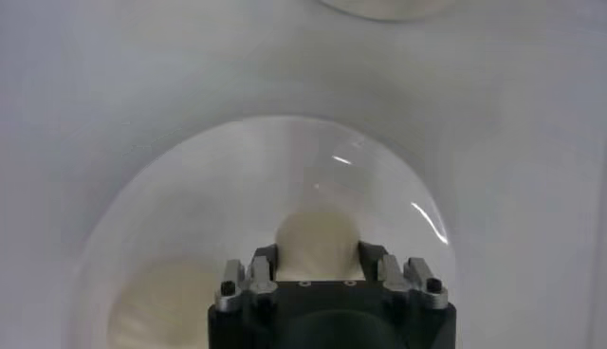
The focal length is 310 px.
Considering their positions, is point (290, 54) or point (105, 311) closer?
point (105, 311)

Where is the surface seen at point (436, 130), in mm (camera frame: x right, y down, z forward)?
(127, -48, 302)

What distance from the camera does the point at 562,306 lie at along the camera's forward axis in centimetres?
34.7

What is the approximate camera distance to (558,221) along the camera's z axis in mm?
340

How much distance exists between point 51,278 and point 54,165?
85mm

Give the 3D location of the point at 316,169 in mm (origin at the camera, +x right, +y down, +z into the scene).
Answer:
(9, -9, 261)

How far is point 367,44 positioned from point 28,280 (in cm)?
33.1

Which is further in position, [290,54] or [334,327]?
[290,54]

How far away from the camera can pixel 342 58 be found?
278mm

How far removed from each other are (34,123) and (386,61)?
0.288 meters

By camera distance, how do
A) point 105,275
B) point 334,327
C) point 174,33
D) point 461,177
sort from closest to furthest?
1. point 334,327
2. point 105,275
3. point 174,33
4. point 461,177

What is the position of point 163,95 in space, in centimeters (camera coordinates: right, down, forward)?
(-11.2, -6.7, 24.5)

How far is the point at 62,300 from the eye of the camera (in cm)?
23.4

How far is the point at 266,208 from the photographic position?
10.25 inches

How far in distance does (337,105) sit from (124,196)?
18.4 cm

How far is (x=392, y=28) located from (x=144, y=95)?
0.223m

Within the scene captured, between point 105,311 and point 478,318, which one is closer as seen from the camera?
point 105,311

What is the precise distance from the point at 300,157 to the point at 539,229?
27.9 centimetres

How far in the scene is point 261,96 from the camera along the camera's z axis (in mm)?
263

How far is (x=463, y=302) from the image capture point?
315mm

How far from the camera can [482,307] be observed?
1.053 feet

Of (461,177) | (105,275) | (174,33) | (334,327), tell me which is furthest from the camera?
(461,177)

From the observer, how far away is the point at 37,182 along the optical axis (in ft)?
0.748
